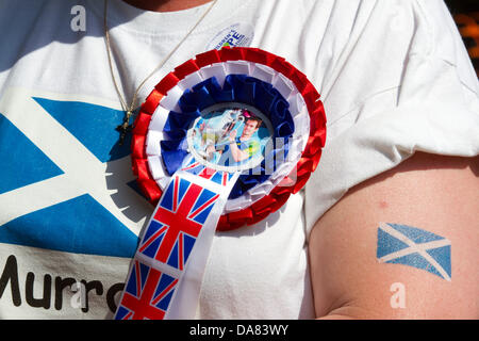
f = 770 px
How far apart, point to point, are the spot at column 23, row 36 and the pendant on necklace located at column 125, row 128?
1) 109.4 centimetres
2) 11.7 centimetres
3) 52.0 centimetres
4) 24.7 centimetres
2
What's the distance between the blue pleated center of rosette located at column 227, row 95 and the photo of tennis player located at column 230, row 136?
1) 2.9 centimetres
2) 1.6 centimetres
1
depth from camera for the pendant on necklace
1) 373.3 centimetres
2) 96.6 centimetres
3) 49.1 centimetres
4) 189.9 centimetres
3
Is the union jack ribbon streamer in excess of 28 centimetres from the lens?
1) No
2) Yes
2
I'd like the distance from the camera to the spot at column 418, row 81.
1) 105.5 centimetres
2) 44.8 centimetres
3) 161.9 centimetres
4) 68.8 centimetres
2
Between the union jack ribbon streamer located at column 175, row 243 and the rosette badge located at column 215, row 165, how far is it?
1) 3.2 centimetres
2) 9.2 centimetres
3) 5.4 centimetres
3
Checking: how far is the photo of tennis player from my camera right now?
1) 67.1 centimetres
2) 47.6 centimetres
2
